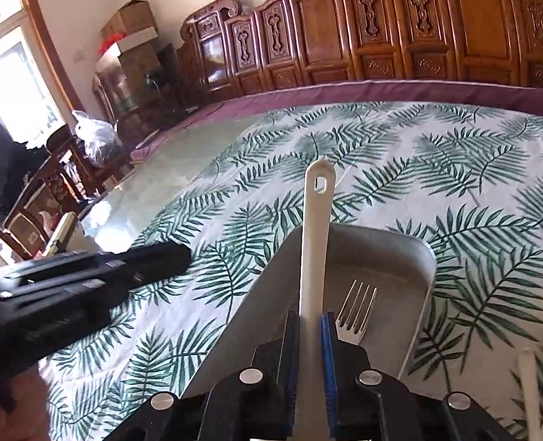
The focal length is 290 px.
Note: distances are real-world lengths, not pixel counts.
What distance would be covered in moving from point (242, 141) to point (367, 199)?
0.368 m

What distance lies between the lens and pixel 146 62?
1606 mm

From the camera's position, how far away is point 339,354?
8.7cm

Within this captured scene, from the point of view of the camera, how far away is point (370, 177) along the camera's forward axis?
0.350 metres

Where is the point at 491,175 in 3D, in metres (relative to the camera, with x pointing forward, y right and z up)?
(0.277, 0.269, 0.065)

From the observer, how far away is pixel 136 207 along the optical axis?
1.892ft

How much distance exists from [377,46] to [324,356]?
4.157 feet

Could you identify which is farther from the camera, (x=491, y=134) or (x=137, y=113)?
(x=137, y=113)

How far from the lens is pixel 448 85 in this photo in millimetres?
805

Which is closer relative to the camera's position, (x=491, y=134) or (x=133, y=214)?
(x=491, y=134)

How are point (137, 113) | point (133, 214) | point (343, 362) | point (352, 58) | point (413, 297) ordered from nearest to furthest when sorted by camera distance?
point (343, 362), point (413, 297), point (133, 214), point (352, 58), point (137, 113)

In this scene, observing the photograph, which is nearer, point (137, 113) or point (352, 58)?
point (352, 58)

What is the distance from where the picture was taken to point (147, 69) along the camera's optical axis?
1.619 meters

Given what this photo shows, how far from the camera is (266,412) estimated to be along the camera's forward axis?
66 mm

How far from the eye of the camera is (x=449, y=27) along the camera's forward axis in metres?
0.760

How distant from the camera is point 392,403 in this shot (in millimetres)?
60

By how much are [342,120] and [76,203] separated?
126.9 centimetres

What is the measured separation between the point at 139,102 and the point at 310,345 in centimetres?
193.7

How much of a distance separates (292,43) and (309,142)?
1.032 m

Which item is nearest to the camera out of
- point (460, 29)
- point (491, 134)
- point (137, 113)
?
point (491, 134)

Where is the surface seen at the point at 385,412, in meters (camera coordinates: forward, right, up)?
(0.057, 0.028, -0.049)

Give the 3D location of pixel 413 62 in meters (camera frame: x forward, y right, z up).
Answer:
(0.932, 0.543, 0.667)

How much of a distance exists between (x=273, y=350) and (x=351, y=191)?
282 millimetres
